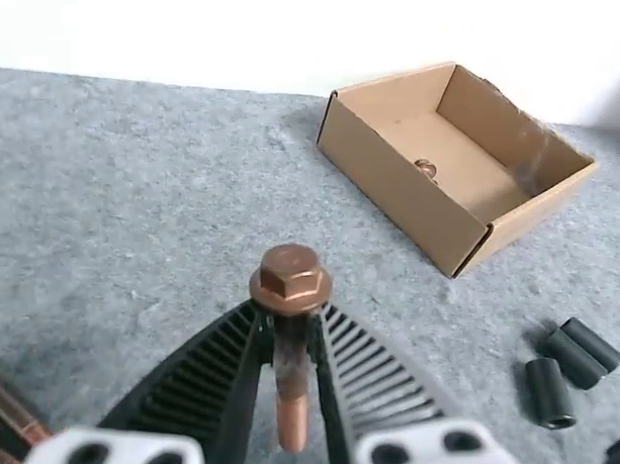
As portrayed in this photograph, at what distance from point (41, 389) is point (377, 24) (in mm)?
355

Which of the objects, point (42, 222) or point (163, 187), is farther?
point (163, 187)

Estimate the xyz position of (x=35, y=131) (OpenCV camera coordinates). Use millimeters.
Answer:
(-187, -68, 312)

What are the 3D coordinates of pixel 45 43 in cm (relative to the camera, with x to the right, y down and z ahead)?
(-20.1, -14.3, 34.6)

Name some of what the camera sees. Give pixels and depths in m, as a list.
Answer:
- copper bolt (290, 284): 0.116 m

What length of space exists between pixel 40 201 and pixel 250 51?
0.206 metres

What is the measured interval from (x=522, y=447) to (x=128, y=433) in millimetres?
227

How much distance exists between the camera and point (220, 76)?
39.3 centimetres

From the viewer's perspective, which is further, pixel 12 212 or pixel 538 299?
pixel 538 299

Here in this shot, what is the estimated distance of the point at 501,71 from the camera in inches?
17.52

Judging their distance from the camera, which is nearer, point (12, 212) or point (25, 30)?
point (12, 212)

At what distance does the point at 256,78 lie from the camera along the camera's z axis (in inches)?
15.84

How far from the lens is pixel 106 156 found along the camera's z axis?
312 millimetres

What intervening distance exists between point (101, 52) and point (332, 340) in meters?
0.346

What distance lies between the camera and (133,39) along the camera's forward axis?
35.7 cm

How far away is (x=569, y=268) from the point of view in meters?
0.346

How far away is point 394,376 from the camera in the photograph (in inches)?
3.71

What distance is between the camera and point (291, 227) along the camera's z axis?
0.306 m
